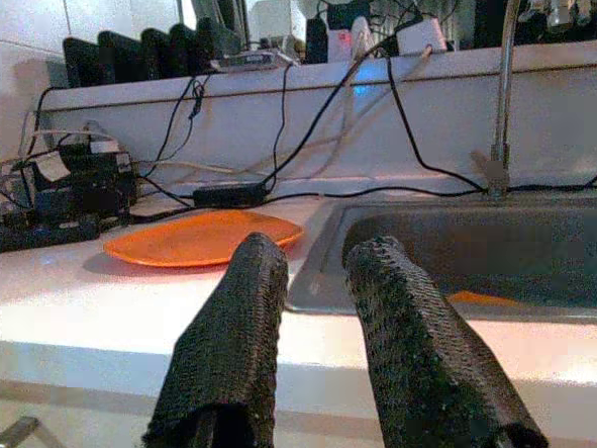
Question: Please report the distance between the lens and the point at (404, 108). Round it. Answer in a sentence.
Answer: The photo places the point at (404, 108) at a depth of 69 cm.

Question: What distance is the point at (307, 58) from the camera at? Round it. Answer in a sentence.
Answer: The range from the camera to the point at (307, 58) is 76 cm.

Question: From the camera, how far is the point at (404, 170)? Round it. Answer in a sentence.
Answer: The point at (404, 170) lies at roughly 73 cm from the camera.

